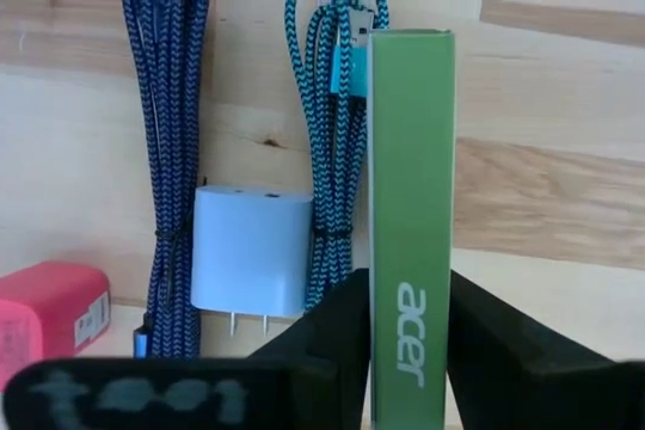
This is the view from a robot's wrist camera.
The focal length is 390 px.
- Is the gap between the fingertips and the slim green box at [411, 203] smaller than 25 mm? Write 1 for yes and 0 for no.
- 0
